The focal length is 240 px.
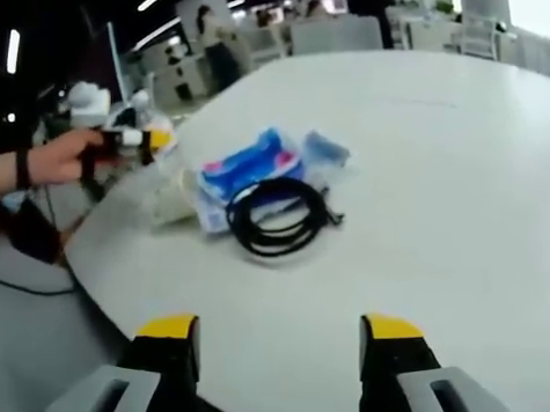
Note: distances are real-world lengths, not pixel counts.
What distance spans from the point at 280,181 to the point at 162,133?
0.221 meters

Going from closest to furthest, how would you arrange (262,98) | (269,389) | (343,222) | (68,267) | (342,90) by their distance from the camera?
(269,389), (343,222), (68,267), (342,90), (262,98)

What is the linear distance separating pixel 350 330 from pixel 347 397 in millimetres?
58

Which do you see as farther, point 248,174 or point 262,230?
point 248,174

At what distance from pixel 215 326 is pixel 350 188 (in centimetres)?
21.9

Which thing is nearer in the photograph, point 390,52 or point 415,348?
point 415,348

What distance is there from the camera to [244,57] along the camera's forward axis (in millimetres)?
2998

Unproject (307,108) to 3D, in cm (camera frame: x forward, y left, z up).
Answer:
(50.3, -7.1, 21.3)

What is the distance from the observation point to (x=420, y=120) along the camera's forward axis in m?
0.360

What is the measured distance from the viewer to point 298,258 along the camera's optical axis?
9.53 inches

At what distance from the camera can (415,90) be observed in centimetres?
45.3

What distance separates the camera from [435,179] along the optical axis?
0.850 feet

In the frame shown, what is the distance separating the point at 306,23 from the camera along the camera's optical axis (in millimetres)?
956

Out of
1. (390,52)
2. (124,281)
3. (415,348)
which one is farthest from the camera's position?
(390,52)

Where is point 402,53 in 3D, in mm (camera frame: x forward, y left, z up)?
(727, -498, 594)

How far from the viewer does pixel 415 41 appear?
202.8cm

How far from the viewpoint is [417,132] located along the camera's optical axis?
1.111 ft

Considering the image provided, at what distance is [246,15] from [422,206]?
3969 mm

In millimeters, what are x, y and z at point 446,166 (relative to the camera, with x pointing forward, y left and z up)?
(269, -230, 54)

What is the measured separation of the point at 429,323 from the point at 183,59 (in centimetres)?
471.9

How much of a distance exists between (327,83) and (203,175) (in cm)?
46.5

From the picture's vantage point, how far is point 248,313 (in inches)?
8.37

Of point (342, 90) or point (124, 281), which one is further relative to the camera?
point (342, 90)
